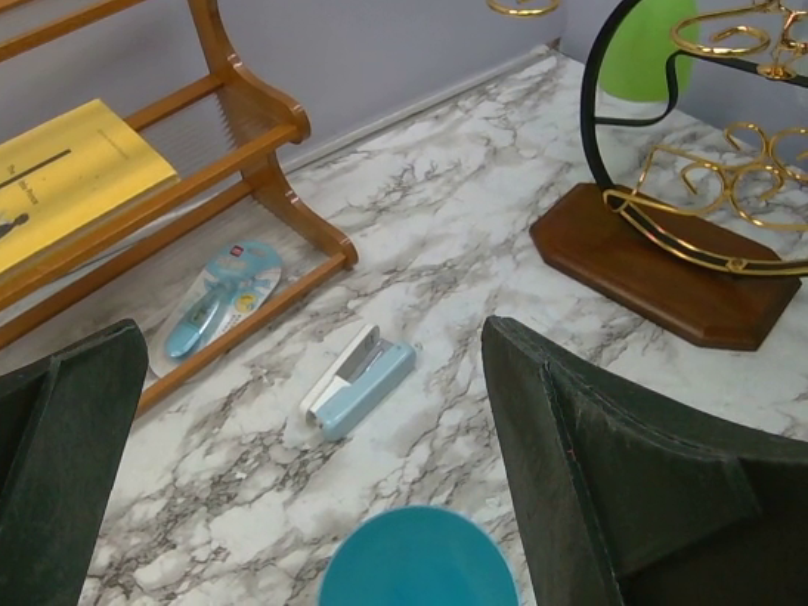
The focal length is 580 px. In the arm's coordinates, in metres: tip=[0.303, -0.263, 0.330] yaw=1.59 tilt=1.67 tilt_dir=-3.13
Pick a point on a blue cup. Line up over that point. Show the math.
Blue cup: at (418, 555)
Going straight down, the gripper lands at: (366, 546)
Gap right in the picture: about 0.023 m
Gap up in the picture: about 0.003 m
Picture right, in the arm's axes = (cos(yaw), sin(yaw)) = (cos(1.59), sin(1.59)) = (-0.019, 1.000)
Picture up, in the arm's axes = (-sin(yaw), cos(yaw)) = (-1.000, -0.019)
Move = gap right * picture right + gap up * picture up = 0.023 * (-0.019, 1.000) + 0.003 * (-1.000, -0.019) = (-0.003, 0.023) m
New position = tip + move = (0.303, -0.263) + (-0.003, 0.023) = (0.300, -0.240) m
Length of the move = sqrt((-0.003)^2 + 0.023^2) = 0.023 m
Lined up before moving (within 0.02 m)? 0.023 >= 0.02, so no
